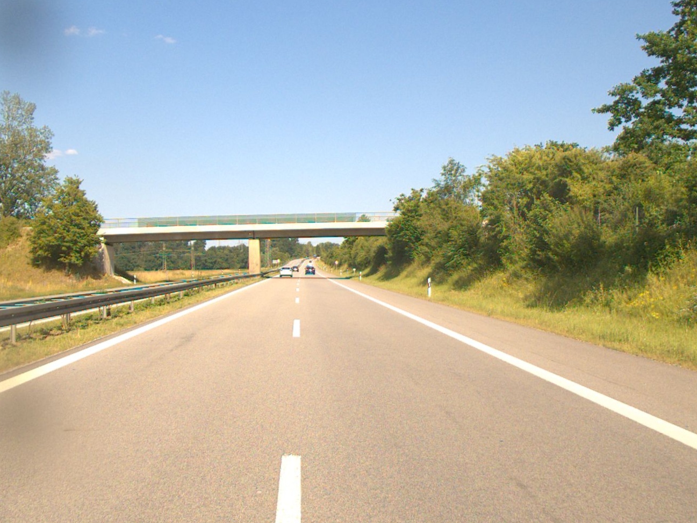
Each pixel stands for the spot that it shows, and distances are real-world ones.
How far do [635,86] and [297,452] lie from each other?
21543mm

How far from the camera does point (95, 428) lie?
8.08 m

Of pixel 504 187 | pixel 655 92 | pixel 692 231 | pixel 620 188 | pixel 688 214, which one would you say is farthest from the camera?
pixel 504 187

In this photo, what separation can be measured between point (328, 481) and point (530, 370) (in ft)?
24.1

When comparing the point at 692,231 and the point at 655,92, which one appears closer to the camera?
the point at 655,92

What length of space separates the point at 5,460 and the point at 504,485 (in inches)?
150

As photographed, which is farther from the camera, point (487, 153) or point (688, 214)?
point (487, 153)

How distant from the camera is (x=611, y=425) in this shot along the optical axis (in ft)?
27.8

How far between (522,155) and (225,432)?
4553cm

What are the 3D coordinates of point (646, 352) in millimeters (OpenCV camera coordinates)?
(5443, 1580, 15938)

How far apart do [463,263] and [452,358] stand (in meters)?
42.9

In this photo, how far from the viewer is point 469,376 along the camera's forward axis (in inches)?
477

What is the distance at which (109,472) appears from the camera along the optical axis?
6.40m

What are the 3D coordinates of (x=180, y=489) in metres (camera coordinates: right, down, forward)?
(-1.14, 1.48, 5.86)

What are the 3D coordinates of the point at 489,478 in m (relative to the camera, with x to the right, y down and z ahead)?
(1.02, 1.50, 6.31)

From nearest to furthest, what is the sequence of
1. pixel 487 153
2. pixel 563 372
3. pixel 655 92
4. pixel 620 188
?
pixel 563 372 → pixel 655 92 → pixel 620 188 → pixel 487 153

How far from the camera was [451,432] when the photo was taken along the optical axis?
8.09 m

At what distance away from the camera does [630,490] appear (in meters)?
6.00

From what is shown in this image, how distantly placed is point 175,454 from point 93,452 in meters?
0.69

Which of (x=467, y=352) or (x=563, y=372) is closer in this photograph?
(x=563, y=372)

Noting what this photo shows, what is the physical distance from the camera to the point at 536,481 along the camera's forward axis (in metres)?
6.21

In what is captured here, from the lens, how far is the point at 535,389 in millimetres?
10976

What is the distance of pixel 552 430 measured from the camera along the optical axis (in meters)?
8.17
